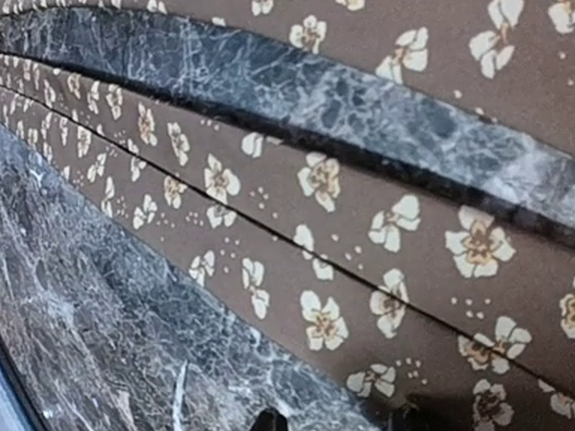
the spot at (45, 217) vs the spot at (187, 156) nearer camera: the spot at (187, 156)
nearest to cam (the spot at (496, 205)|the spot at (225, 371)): the spot at (496, 205)
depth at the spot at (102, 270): 18.1 cm
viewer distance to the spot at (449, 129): 8.0 cm
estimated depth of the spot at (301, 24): 9.2 cm
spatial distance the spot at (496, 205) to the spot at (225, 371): 9.0 cm
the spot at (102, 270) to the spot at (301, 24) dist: 12.6 cm
